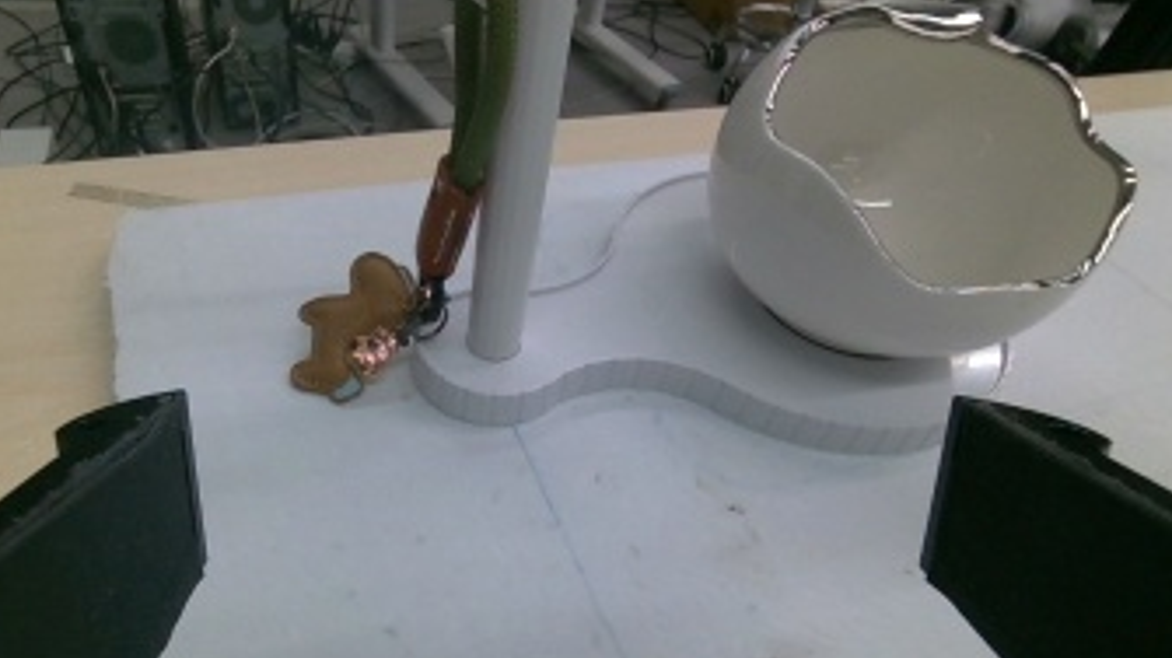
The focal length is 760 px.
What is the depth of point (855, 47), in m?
0.28
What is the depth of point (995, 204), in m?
0.29
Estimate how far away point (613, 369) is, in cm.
28.3
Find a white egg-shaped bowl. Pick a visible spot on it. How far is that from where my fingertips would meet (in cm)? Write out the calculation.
Where the fingertips would meet: pixel (551, 431), depth ≈ 11.4 cm
White egg-shaped bowl: pixel (921, 187), depth ≈ 31.5 cm
Ahead = object depth - fingertip depth = 31.5 - 11.4 = 20.1 cm
Right of the fingertips ≈ 17.2 cm
Down from the fingertips ≈ -8.9 cm
Total distance = √(ahead² + right² + down²) = √(20.1² + 17.2² + (-8.9)²) = 27.9 cm
